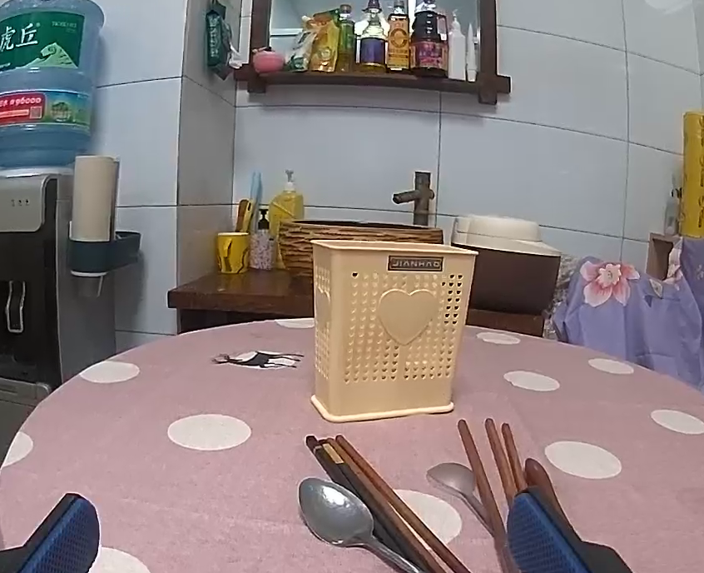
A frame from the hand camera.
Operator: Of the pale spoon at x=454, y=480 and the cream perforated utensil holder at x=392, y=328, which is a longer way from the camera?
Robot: The cream perforated utensil holder
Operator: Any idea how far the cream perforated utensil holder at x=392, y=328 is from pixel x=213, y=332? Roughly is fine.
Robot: 36 centimetres
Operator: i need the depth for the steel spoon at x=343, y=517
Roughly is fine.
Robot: 27 centimetres
